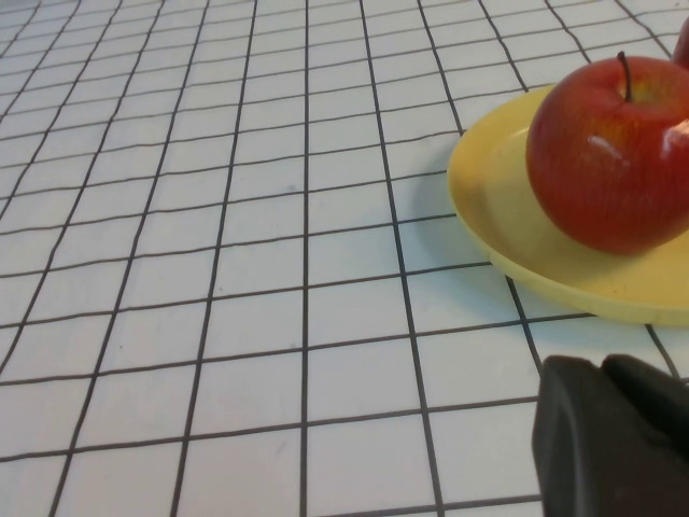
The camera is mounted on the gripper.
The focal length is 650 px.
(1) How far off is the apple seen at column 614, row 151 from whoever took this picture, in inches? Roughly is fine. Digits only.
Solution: 10
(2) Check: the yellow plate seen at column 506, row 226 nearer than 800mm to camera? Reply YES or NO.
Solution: YES
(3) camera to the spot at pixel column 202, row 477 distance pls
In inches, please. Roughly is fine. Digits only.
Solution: 10
